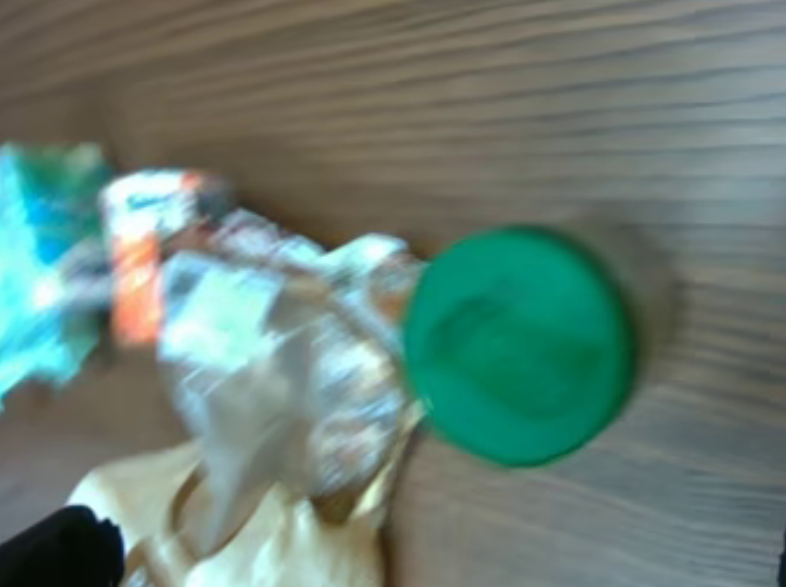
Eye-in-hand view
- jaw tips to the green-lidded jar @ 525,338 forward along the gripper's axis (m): 0.10
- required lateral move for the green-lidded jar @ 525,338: right
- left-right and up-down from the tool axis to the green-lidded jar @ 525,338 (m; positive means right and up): 0.02, -0.03
